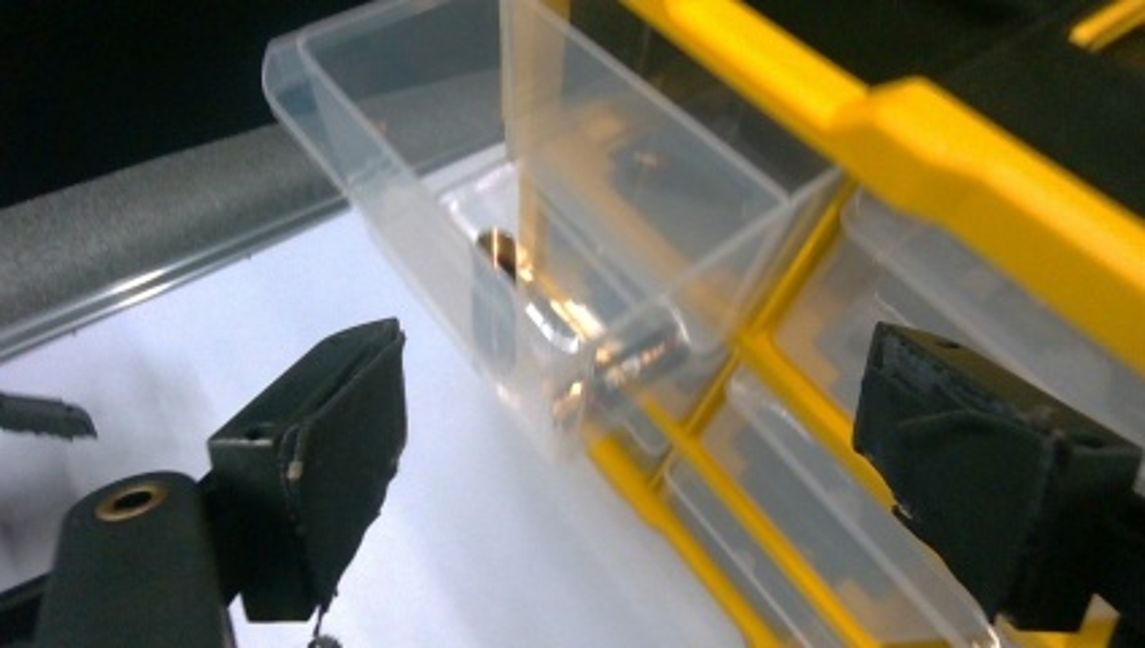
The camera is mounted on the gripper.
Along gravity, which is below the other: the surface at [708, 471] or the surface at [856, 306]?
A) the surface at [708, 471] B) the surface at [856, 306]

A) the surface at [708, 471]

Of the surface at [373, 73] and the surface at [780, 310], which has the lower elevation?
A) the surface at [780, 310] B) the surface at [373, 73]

A) the surface at [780, 310]

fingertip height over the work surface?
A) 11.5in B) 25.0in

A) 11.5in

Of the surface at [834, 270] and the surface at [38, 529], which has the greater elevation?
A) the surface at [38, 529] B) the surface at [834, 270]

B) the surface at [834, 270]

